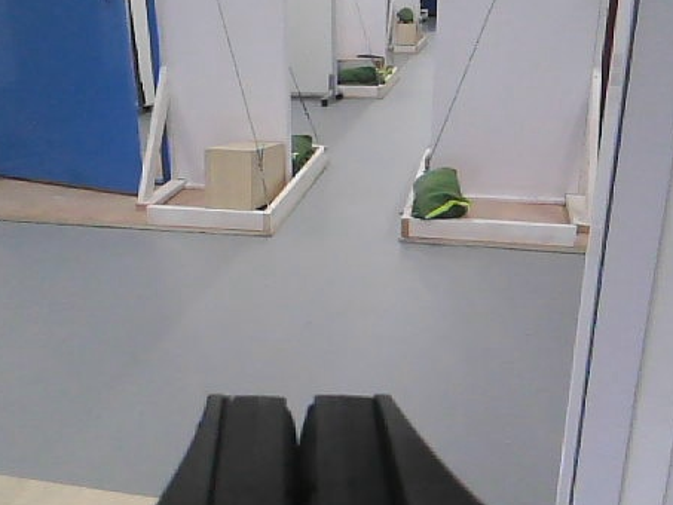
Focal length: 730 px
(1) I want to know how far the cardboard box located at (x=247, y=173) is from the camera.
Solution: 9.7 ft
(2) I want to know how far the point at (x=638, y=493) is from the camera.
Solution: 1.8 ft
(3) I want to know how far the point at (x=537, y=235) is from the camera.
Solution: 9.2 ft
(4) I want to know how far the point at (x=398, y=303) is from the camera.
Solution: 7.7 ft
